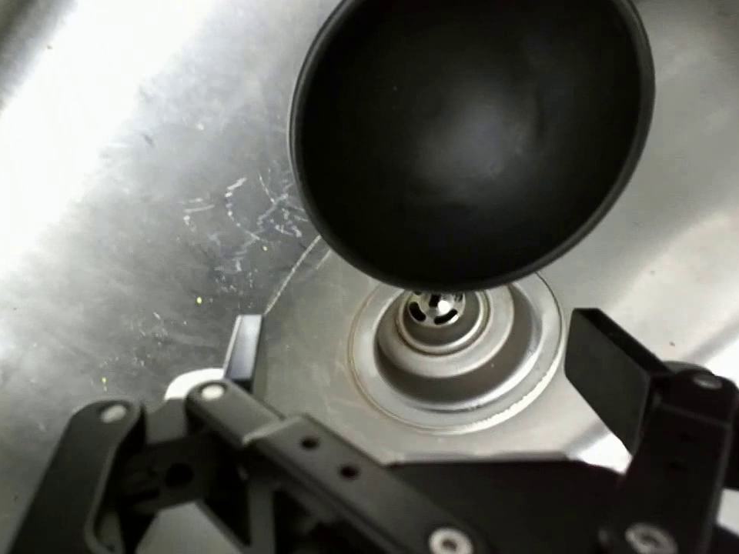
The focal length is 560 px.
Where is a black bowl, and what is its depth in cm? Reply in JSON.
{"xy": [475, 131], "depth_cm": 23.3}
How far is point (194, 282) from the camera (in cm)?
27.8
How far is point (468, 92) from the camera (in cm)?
22.7
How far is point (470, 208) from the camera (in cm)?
23.5
